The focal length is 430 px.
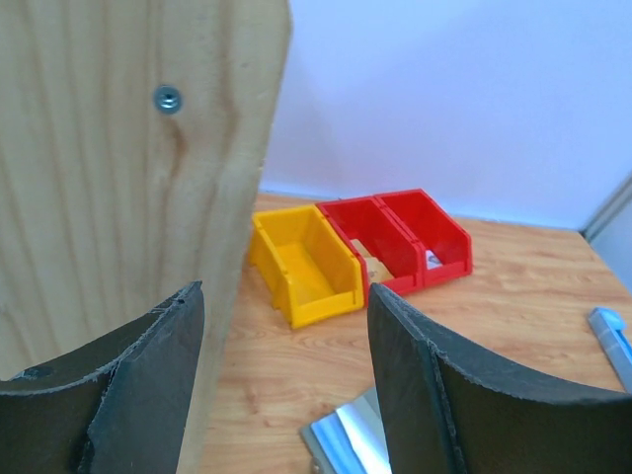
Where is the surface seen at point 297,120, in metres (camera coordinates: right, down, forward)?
(-0.033, -0.206, 0.760)

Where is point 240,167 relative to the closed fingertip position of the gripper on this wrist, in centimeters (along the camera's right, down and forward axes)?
(-1.8, -4.5, 1.1)

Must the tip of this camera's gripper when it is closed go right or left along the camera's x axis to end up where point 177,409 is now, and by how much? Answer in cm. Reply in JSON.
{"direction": "left", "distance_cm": 2.5}

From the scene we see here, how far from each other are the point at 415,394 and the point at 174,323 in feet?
0.195

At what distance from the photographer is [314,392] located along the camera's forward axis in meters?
0.541

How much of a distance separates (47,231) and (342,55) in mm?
616

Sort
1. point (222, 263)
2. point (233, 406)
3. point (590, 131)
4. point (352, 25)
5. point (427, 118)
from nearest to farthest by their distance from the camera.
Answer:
point (222, 263) → point (233, 406) → point (352, 25) → point (427, 118) → point (590, 131)

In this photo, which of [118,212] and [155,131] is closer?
[155,131]

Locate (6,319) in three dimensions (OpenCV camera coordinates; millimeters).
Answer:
(-155, 41, 202)

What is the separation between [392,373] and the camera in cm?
11.4

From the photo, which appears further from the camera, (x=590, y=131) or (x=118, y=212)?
(x=590, y=131)

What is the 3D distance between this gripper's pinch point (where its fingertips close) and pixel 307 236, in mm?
566

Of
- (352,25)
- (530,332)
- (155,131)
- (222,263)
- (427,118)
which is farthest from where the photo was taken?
(427,118)

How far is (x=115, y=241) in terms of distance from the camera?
0.177 meters

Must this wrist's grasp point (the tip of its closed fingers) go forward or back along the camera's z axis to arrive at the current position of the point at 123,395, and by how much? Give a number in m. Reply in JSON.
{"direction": "back", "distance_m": 0.076}

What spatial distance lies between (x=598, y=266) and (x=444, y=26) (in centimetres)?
61.8

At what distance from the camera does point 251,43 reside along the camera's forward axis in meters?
0.130

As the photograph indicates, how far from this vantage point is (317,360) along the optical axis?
1.894 feet

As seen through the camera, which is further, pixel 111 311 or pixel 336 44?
pixel 336 44

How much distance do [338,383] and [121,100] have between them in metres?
0.495

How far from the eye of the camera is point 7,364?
22.9 cm

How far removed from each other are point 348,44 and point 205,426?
0.593 metres

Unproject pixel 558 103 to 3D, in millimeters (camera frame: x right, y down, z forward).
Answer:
(445, -246, 811)

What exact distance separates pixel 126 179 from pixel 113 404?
0.354ft

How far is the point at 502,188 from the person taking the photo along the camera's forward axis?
0.938m

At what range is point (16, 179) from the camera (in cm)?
15.0

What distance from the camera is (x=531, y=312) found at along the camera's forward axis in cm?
76.9
